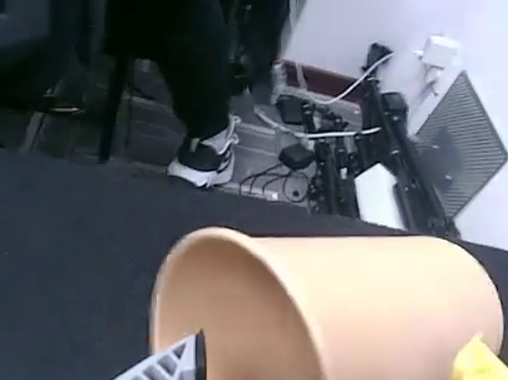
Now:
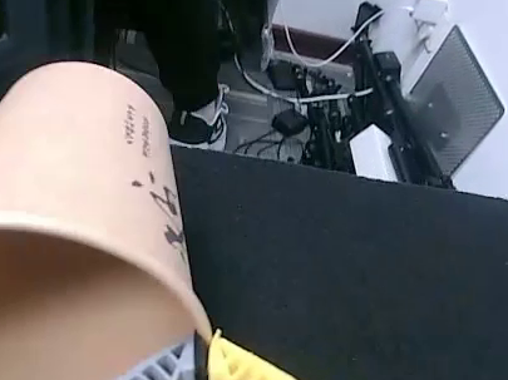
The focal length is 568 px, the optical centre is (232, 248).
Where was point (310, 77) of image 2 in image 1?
[318, 113]
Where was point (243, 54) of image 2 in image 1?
[254, 87]
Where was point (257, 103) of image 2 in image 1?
[266, 136]
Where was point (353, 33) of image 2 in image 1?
[363, 72]
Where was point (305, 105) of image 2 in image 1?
[312, 141]
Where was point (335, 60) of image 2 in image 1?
[344, 98]
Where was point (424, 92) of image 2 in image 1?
[430, 134]
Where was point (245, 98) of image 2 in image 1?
[254, 130]
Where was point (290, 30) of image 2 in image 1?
[301, 67]
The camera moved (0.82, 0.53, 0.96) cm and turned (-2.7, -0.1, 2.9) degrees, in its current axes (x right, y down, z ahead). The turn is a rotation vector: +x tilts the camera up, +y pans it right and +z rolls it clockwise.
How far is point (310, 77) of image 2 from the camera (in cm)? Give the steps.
In image 1: (318, 113)
Lens distortion: small
Without the rotation = (318, 113) rotated by (2.7, 0.1, -2.9) degrees = (312, 80)
Parallax in y = 80 - 77 = 3 px, too small to triangulate
Estimated depth ≈ 174.6 cm
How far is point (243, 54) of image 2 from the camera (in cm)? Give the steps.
In image 1: (254, 87)
Lens distortion: small
Without the rotation = (254, 87) rotated by (2.7, 0.1, -2.9) degrees = (246, 57)
Parallax in x = 246 - 243 = 3 px, too small to triangulate
Estimated depth ≈ 173.9 cm
